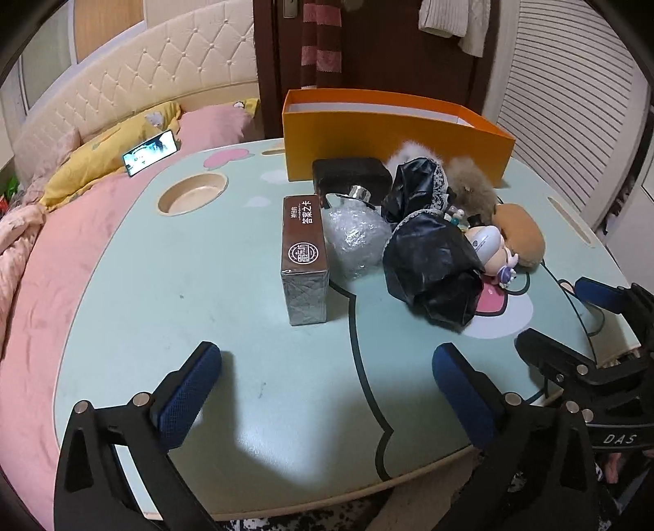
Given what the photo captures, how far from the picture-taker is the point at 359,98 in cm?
26.0

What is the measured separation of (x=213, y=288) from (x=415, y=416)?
0.130 meters

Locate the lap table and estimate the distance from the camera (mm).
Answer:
[172, 286], 142 mm

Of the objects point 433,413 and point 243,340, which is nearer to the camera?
point 433,413

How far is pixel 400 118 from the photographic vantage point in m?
0.173

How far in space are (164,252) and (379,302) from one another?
6.23 inches

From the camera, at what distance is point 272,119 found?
0.755 meters

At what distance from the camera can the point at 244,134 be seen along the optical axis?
2.044 ft

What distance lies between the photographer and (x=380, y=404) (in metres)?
0.098

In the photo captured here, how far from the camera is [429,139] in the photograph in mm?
187

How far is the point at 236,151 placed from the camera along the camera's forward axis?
281mm

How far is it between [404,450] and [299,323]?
80 mm

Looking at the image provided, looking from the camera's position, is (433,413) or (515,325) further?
(515,325)

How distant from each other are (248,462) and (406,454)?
67 millimetres

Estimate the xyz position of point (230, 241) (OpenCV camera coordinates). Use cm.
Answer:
(-6.6, -2.3, 16.8)

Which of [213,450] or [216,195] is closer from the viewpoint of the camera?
[213,450]

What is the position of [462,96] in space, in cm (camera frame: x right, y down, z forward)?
(50.5, -64.2, 63.2)

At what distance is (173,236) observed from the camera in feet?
0.573
